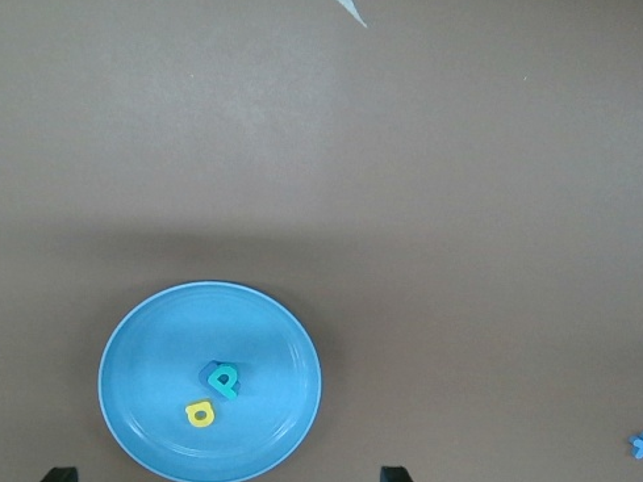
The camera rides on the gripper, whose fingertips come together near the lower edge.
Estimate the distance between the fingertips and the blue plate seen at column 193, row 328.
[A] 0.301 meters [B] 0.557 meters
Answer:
[A] 0.301 meters
